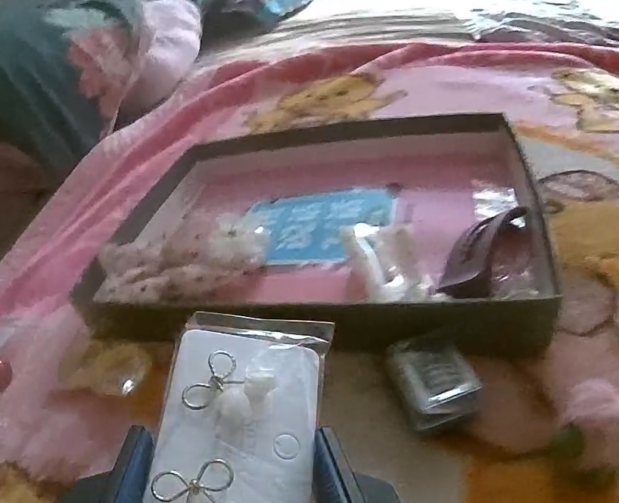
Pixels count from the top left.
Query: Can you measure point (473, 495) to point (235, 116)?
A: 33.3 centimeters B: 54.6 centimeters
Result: B
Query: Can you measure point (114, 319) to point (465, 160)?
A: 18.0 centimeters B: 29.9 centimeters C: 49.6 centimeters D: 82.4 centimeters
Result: B
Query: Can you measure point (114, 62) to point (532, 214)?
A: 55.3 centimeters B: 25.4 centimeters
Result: A
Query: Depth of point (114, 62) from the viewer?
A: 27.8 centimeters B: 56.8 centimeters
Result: B
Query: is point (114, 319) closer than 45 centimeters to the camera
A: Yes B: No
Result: A
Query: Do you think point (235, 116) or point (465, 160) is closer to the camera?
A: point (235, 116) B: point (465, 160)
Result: B
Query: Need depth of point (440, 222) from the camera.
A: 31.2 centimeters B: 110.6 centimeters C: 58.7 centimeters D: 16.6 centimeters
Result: A
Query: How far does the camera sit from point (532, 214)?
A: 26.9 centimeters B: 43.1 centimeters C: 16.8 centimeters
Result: A
